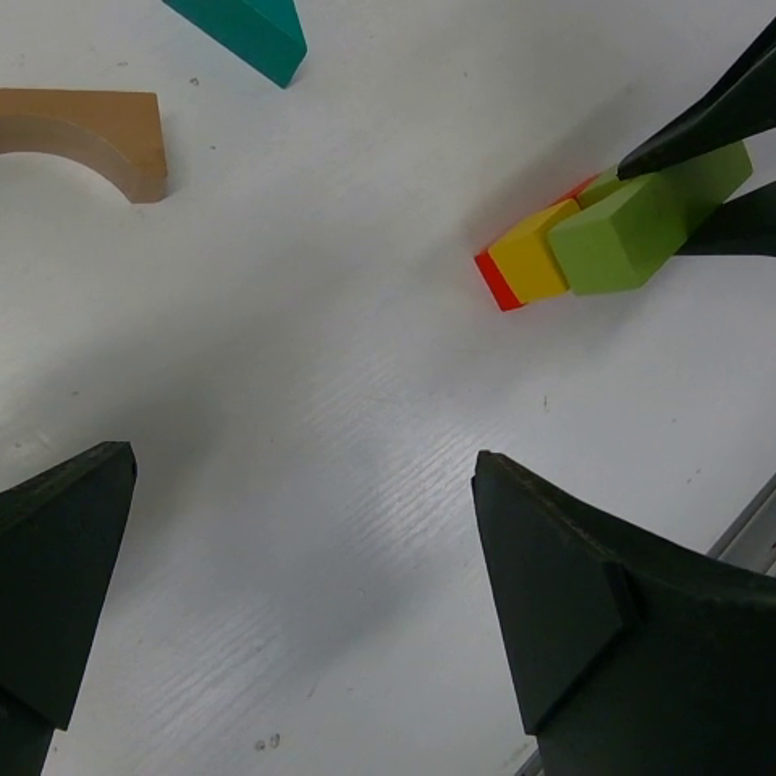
**Question:** If the green block located at (607, 249) tows the teal peaked block located at (262, 31) behind it, which way is the pair heading in the image, right or left?
**Answer:** Right

**Question:** Moving the green block located at (607, 249) only sideways to close the gap with the teal peaked block located at (262, 31), does it go left or right?
**Answer:** Left

